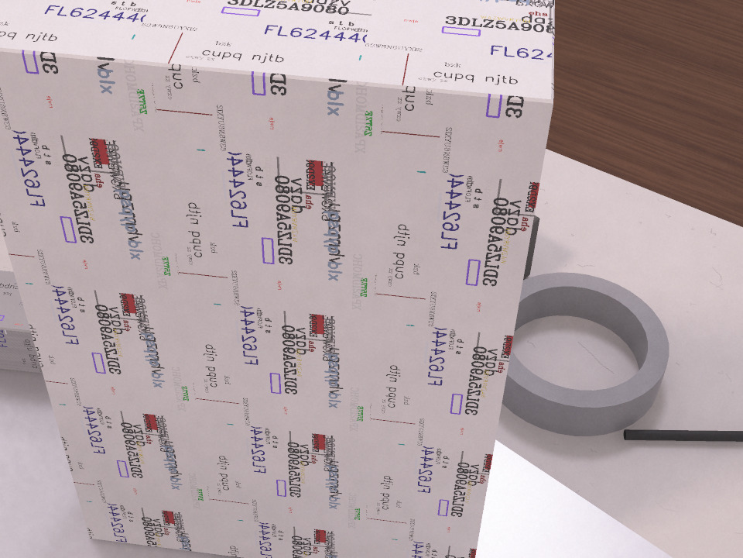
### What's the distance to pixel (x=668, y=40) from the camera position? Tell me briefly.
Estimated at 1992 millimeters.

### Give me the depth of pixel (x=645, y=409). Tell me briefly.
580 millimeters, roughly.

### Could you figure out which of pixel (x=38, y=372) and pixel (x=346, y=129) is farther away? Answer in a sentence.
The farther one is pixel (x=38, y=372).

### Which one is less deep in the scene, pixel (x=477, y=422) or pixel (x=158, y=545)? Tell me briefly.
Looks like pixel (x=477, y=422).

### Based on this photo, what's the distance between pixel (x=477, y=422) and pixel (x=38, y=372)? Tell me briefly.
Looks like 279 millimeters.

